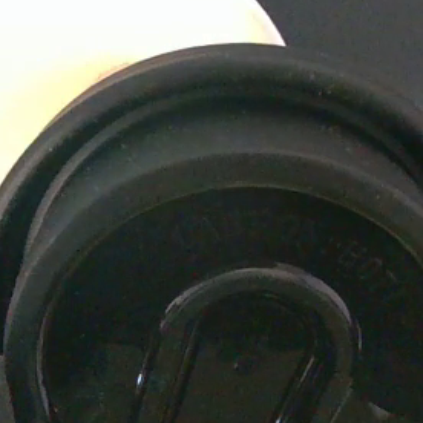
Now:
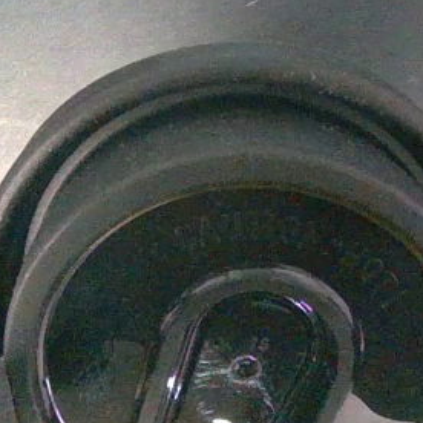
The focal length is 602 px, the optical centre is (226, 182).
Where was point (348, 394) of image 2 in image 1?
moved
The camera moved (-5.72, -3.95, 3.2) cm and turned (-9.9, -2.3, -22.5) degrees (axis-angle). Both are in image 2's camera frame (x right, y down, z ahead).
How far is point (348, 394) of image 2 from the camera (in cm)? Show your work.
Match in image 1: it moved, so can't triangulate
Depth by eye: about 9.1 cm
